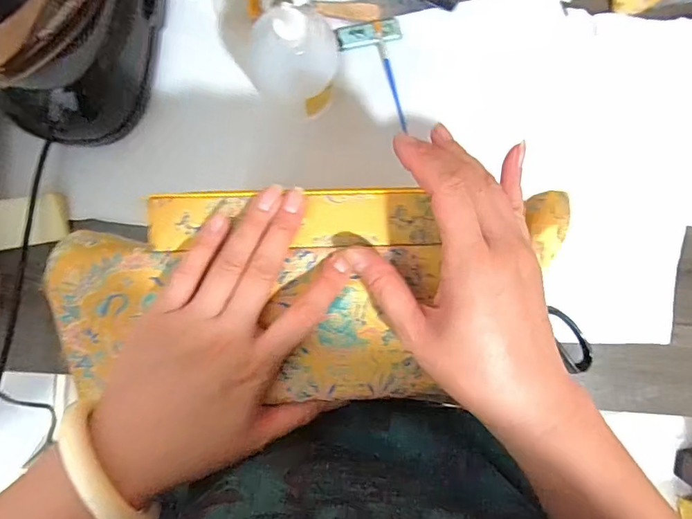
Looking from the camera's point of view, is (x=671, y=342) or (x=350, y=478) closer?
(x=350, y=478)

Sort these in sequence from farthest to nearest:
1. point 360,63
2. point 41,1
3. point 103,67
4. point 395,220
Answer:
point 360,63, point 103,67, point 41,1, point 395,220

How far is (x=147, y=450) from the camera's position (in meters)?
0.239

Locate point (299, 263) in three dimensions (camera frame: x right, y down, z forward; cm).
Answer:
(-2.8, 0.3, 28.5)

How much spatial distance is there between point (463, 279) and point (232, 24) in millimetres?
427

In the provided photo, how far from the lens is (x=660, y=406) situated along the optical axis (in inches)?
22.39

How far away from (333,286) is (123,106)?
13.88 inches

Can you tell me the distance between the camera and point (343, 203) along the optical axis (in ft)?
0.930

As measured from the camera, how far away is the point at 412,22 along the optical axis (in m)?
0.521

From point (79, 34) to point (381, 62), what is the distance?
11.56 inches

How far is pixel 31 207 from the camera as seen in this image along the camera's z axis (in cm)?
48.3

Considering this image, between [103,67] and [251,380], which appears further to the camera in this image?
[103,67]

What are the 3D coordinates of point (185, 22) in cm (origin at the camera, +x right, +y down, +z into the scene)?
(-16.9, -25.0, 50.3)

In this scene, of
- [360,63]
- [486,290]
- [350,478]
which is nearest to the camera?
[486,290]

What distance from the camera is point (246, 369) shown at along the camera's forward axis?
26.3cm

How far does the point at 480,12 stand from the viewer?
0.528 meters

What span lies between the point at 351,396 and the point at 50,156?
0.413m

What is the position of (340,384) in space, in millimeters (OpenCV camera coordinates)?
(-3, 76, 289)

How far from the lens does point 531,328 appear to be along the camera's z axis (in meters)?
0.235

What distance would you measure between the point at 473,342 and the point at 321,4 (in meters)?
0.425

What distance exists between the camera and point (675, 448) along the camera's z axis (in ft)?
4.433

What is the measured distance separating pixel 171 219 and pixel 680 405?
0.618 meters

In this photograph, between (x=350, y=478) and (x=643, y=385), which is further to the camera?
(x=643, y=385)
